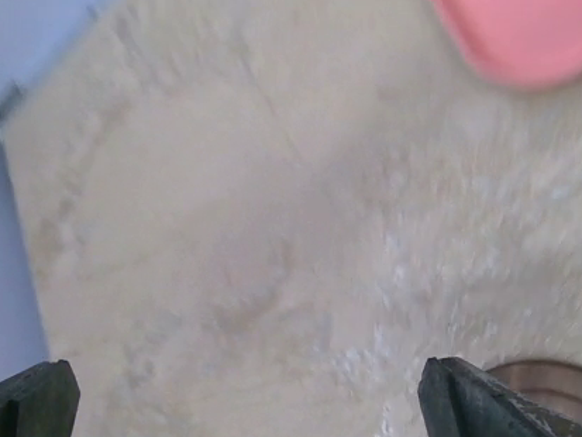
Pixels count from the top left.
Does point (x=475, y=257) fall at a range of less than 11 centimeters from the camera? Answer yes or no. No.
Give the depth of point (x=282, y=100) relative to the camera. Approx. 31.6 centimeters.
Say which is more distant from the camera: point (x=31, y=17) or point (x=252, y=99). Point (x=31, y=17).
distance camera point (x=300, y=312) Approx. 28.8 centimeters.
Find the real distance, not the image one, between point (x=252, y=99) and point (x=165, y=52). Approx. 8.2 centimeters.
